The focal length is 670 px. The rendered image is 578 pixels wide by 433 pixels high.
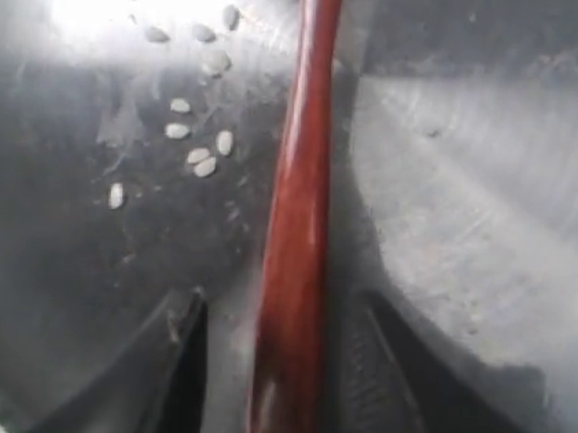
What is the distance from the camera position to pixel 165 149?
0.147 m

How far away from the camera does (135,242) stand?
0.486ft

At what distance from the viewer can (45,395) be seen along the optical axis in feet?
0.462

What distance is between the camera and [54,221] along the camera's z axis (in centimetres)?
14.6

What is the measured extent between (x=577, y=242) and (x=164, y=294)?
3.52 inches

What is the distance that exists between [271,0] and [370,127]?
0.116 ft

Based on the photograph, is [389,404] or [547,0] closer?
[389,404]

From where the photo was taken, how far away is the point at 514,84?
0.148 m

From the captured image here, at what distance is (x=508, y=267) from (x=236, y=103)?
0.069 meters

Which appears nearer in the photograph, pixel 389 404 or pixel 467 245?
pixel 389 404

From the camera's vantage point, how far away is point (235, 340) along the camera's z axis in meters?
0.149

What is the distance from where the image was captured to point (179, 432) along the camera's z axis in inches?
3.72

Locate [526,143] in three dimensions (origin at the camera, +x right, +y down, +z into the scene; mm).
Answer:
(52, -16, 148)

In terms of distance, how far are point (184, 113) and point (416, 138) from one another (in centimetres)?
5.1

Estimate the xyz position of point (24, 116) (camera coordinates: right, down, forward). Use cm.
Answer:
(-5.8, -2.2, 14.6)

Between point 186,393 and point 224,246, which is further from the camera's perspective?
point 224,246

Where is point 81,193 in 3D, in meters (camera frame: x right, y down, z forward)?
(-0.045, -0.005, 0.147)

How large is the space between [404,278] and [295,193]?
3.4 centimetres

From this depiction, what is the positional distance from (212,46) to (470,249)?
7.2 cm

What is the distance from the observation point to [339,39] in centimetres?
14.7

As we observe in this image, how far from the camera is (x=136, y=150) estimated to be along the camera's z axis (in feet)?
0.483
